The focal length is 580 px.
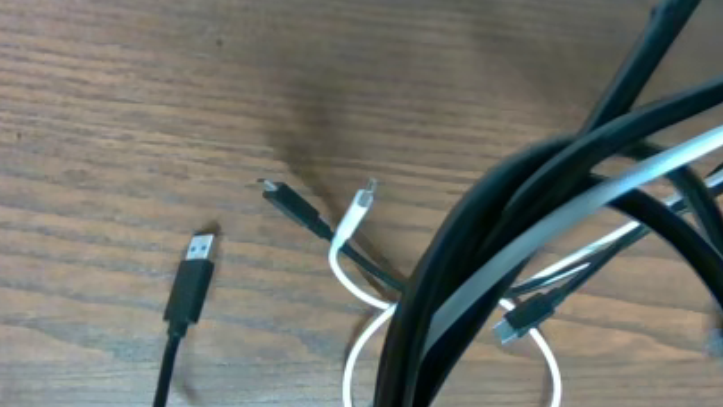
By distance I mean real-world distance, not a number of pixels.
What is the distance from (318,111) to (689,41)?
8.20 inches

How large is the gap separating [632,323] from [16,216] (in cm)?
28.9

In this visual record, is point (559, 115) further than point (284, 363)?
Yes

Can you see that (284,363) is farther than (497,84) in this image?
No

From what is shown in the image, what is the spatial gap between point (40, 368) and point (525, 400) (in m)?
0.216

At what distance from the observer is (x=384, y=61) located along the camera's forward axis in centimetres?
28.4

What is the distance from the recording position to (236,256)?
26.0 centimetres

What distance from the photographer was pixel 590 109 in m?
0.298

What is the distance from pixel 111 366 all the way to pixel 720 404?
0.981ft

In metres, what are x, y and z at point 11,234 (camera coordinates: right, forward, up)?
(-0.145, 0.247, -0.013)

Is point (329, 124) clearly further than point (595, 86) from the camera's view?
No

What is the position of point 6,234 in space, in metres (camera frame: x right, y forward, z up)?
(-0.147, 0.246, -0.013)

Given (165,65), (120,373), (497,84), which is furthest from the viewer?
(497,84)

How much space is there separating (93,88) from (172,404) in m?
0.140

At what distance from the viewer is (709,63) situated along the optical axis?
314 millimetres

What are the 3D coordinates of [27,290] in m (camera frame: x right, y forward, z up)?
(-0.138, 0.244, -0.036)

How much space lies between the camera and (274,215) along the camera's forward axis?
265 millimetres

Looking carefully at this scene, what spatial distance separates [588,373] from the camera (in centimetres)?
27.7

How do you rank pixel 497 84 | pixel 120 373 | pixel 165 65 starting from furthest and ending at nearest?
pixel 497 84
pixel 165 65
pixel 120 373

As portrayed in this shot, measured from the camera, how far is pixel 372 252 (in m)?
0.269

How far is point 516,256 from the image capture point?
0.280ft

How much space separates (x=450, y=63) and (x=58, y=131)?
0.591ft

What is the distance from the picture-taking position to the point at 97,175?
0.256 metres
